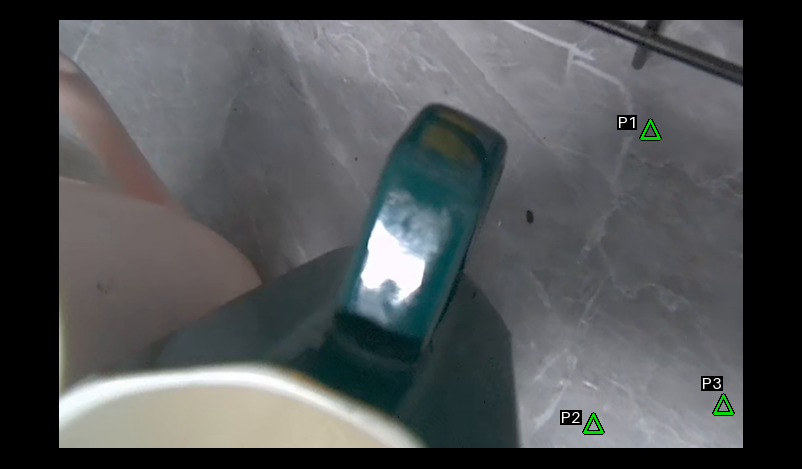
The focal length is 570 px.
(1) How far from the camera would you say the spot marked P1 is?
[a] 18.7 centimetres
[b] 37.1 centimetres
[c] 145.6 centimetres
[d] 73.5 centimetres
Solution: a
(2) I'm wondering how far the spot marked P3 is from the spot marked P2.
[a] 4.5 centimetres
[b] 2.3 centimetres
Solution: a
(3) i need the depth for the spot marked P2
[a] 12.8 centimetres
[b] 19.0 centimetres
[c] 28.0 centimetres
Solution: b
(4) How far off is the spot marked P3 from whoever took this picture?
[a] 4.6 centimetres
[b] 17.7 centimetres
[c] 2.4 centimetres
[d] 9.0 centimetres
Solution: b
